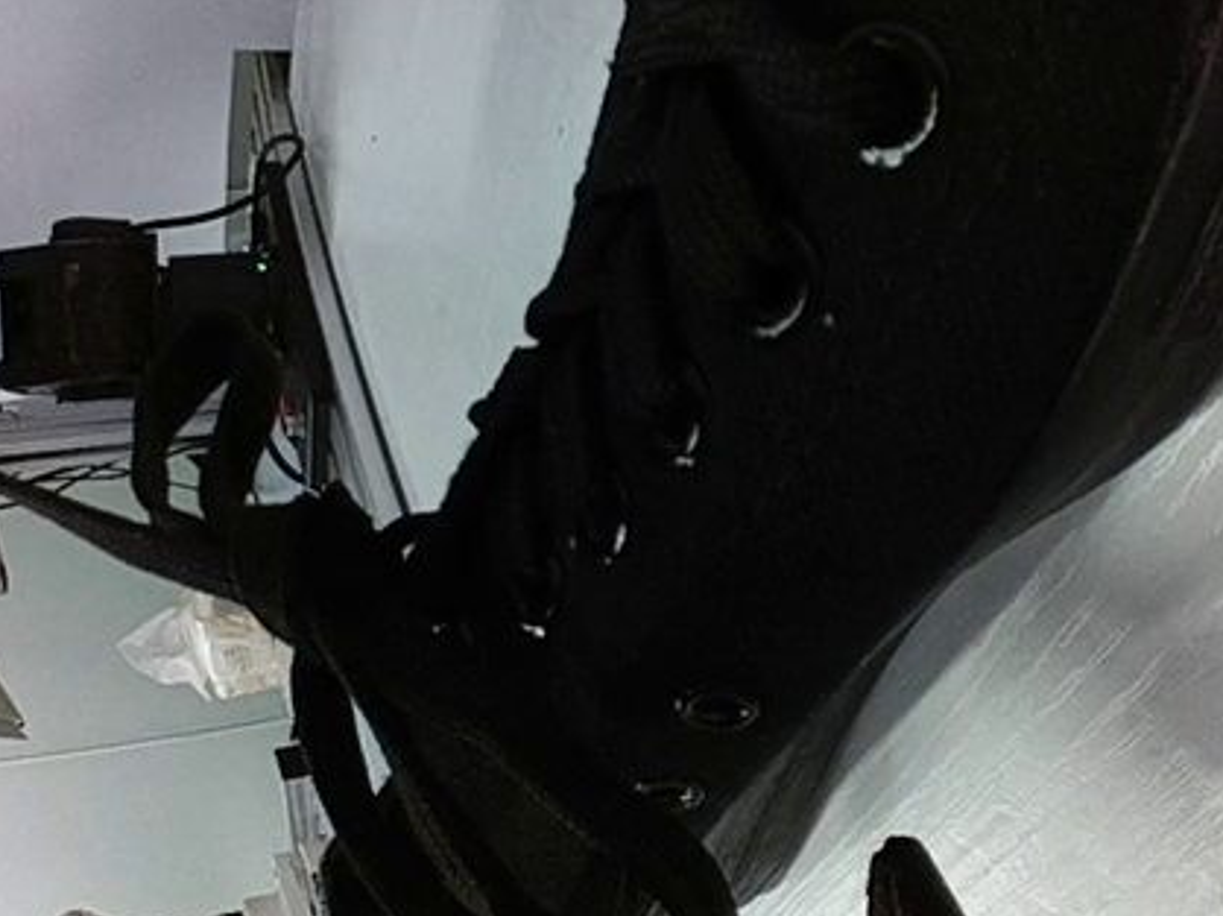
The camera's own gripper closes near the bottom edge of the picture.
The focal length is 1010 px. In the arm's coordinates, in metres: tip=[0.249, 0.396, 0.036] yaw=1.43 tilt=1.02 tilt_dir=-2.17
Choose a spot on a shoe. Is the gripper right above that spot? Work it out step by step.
Shoe: at (999, 118)
Where the gripper would land: (782, 872)
Error right in the picture: about 0.030 m
Error up in the picture: about 0.069 m
Picture right, in the arm's axes = (cos(yaw), sin(yaw)) = (cos(1.43), sin(1.43)) = (0.140, 0.990)
Picture up, in the arm's axes = (-sin(yaw), cos(yaw)) = (-0.990, 0.140)
Move = error right * picture right + error up * picture up = 0.030 * (0.140, 0.990) + 0.069 * (-0.990, 0.140) = (-0.064, 0.039) m
New position = tip + move = (0.249, 0.396) + (-0.064, 0.039) = (0.185, 0.435) m
Distance to move = sqrt((-0.064)^2 + 0.039^2) = 0.075 m
Lined up (within 0.02 m)? 0.075 >= 0.02, so no
